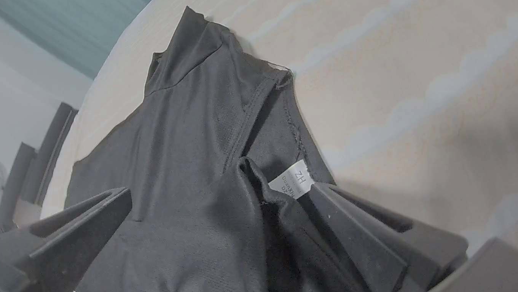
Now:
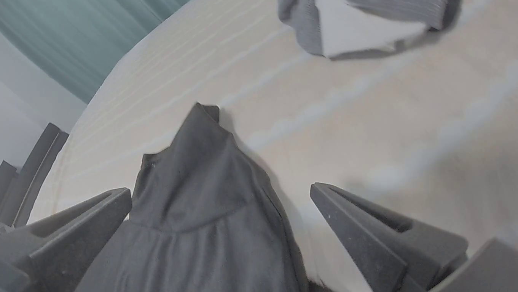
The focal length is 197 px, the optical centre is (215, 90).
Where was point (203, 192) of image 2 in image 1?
[192, 54]
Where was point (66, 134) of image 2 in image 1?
[77, 110]
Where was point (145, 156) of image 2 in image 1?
[154, 54]
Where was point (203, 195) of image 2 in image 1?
[192, 55]
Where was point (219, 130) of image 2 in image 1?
[203, 20]
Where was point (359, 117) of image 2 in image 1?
out of view
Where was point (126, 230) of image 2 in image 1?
[141, 107]
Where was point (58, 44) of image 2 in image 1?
[62, 25]
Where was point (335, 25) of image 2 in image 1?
out of view
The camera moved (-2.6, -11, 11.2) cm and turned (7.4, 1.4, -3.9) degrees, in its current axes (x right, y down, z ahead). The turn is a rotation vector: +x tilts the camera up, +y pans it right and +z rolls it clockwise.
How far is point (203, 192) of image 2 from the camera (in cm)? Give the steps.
Match in image 1: (192, 54)
Lens distortion: too large to triangulate
Depth ≈ 16.5 cm
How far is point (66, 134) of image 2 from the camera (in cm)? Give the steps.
Match in image 1: (77, 110)
Lens distortion: too large to triangulate
Depth ≈ 187.0 cm
